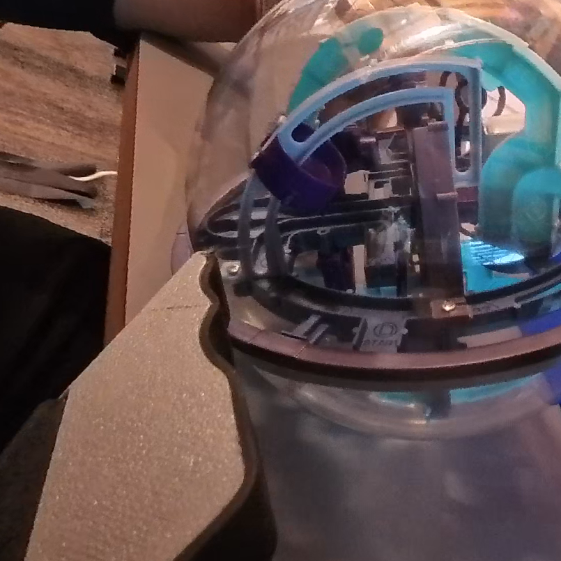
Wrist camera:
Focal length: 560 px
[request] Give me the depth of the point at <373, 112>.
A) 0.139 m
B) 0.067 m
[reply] A
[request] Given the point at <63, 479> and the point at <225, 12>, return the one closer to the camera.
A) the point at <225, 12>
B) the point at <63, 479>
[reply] B
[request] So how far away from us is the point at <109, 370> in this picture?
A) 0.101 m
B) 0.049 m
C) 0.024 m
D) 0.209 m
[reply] A
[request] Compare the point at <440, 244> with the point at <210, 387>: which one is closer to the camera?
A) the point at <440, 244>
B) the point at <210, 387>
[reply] B
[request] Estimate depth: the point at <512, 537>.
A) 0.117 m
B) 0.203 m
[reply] B
